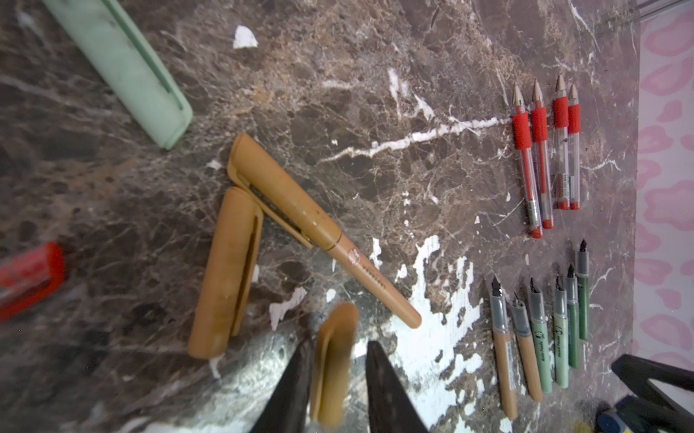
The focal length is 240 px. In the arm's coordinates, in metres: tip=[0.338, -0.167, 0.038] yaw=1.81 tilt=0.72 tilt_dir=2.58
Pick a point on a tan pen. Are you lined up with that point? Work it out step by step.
Tan pen: pixel (256, 173)
Where the gripper would land, going straight down: (327, 342)
Gap right in the picture ≈ -0.027 m
Gap up in the picture ≈ 0.065 m
Picture right, in the arm's axes = (cos(yaw), sin(yaw)) = (cos(1.81), sin(1.81)) = (-0.237, 0.972)
Picture up, in the arm's axes = (-sin(yaw), cos(yaw)) = (-0.972, -0.237)
Move = gap right * picture right + gap up * picture up = -0.027 * (-0.237, 0.972) + 0.065 * (-0.972, -0.237) = (-0.057, -0.042) m
Goal = tip + move = (0.338, -0.167) + (-0.057, -0.042) = (0.281, -0.209) m
Distance to move = sqrt((-0.057)^2 + (-0.042)^2) = 0.071 m
Lined up (within 0.02 m)? 0.071 >= 0.02, so no
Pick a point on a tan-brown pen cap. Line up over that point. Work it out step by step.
Tan-brown pen cap: pixel (232, 256)
Where the gripper would land, going straight down: (327, 342)
Gap right in the picture ≈ -0.036 m
Gap up in the picture ≈ 0.037 m
Picture right, in the arm's axes = (cos(yaw), sin(yaw)) = (cos(1.81), sin(1.81)) = (-0.237, 0.972)
Picture up, in the arm's axes = (-sin(yaw), cos(yaw)) = (-0.972, -0.237)
Move = gap right * picture right + gap up * picture up = -0.036 * (-0.237, 0.972) + 0.037 * (-0.972, -0.237) = (-0.027, -0.044) m
Goal = tip + move = (0.338, -0.167) + (-0.027, -0.044) = (0.311, -0.211) m
Distance to move = sqrt((-0.027)^2 + (-0.044)^2) = 0.052 m
Lined up before the move (within 0.02 m)? 0.052 >= 0.02, so no
